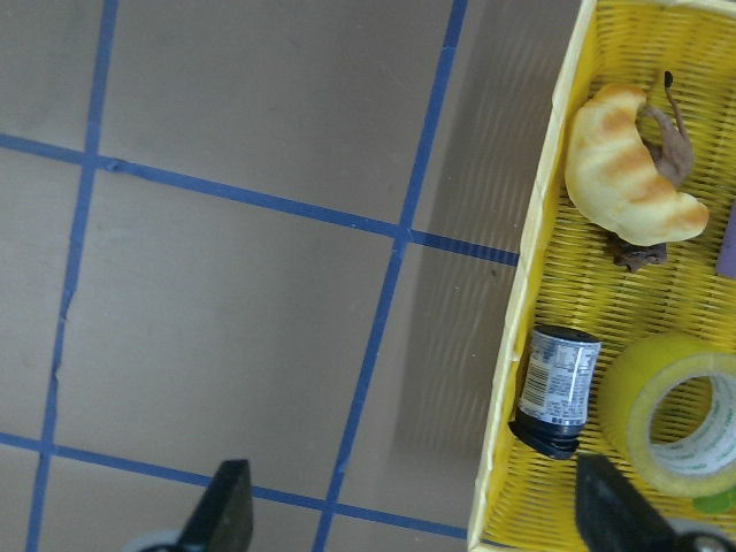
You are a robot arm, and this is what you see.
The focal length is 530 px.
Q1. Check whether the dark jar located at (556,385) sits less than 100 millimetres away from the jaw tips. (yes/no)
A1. No

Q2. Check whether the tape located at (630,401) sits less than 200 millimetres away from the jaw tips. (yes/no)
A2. No

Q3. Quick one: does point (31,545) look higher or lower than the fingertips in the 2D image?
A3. Lower

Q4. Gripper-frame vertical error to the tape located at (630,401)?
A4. Down: 53 millimetres

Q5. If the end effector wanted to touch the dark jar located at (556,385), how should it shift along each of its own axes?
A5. Right: 115 millimetres, down: 39 millimetres, forward: 209 millimetres

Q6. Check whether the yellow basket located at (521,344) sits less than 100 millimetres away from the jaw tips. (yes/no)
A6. No

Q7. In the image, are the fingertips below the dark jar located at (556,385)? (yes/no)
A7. Yes

